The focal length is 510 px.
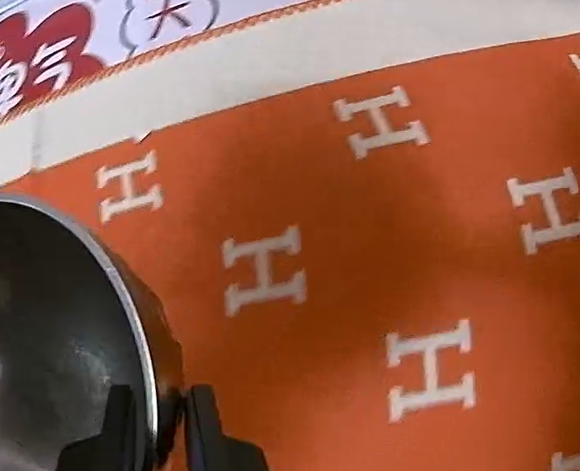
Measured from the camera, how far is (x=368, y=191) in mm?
293

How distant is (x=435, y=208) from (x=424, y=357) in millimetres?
83

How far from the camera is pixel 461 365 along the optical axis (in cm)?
24.7

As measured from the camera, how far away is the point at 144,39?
38.7 centimetres

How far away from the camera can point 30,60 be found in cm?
42.0

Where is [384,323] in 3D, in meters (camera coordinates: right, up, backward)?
(0.051, -0.046, -0.264)

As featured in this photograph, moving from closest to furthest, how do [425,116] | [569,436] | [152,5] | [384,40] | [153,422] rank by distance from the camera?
[153,422] → [569,436] → [425,116] → [384,40] → [152,5]

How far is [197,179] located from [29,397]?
20.0 cm

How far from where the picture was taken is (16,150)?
0.375 m

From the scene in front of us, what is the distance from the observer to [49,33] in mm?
428

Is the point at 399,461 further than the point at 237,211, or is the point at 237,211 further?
the point at 237,211

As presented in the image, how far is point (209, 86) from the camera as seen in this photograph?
0.348 metres

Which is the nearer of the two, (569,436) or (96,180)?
(569,436)

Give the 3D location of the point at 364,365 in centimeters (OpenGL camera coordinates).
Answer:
(4.1, -6.7, -25.8)

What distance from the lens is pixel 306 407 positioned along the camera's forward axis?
0.839 feet

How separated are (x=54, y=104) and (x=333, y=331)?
0.297m

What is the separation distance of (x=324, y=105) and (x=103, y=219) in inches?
6.60

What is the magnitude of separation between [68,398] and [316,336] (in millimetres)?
150

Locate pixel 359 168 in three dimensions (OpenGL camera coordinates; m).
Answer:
(0.042, 0.040, -0.299)

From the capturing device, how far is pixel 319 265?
11.17 inches

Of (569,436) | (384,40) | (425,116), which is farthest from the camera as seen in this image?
(384,40)

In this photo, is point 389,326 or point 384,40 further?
point 384,40

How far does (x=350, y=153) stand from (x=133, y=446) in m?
0.238
